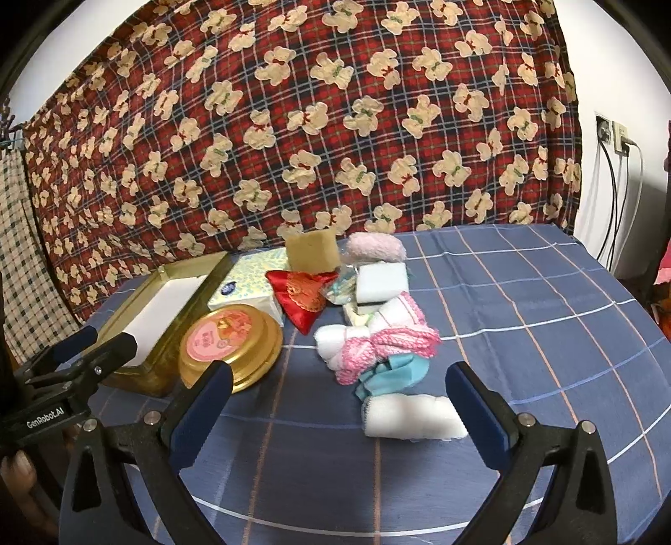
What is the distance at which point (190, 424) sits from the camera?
64 mm

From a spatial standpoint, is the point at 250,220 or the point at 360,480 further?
the point at 250,220

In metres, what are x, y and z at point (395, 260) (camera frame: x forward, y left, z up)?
(0.339, -0.077, 0.037)

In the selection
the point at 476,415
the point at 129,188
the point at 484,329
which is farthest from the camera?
the point at 129,188

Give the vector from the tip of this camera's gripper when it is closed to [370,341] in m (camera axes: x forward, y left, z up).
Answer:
(0.088, -0.027, -0.009)

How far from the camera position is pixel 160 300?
1.379ft

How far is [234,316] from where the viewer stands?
258mm

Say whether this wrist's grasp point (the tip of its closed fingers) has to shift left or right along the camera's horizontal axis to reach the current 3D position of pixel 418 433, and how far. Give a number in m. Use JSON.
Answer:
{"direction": "right", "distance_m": 0.057}

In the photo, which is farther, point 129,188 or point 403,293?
point 129,188

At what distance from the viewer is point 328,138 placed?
1.306 feet

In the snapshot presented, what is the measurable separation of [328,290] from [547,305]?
0.944 feet

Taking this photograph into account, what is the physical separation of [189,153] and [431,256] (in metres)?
0.492

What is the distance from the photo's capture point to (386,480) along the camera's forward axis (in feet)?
0.476

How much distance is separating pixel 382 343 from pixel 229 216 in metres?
0.424

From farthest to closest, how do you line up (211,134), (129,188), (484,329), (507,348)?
(129,188) > (211,134) > (484,329) > (507,348)

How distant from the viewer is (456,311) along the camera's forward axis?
0.282 meters

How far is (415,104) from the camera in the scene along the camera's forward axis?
0.361 meters

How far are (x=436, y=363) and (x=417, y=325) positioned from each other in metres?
0.046

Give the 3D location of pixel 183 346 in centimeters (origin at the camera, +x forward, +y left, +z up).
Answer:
(22.6, 15.9, -6.0)

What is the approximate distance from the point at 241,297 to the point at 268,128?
309 millimetres

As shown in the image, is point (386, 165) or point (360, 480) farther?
point (386, 165)

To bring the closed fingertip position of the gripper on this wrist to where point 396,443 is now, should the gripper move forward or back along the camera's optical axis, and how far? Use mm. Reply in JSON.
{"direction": "forward", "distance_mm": 41}

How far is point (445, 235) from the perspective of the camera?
0.452 metres

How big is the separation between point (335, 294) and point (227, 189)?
328 mm

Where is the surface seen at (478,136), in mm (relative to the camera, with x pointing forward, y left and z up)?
(368, -262, 285)

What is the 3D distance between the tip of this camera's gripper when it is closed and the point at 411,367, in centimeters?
8.4

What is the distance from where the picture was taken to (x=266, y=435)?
190 millimetres
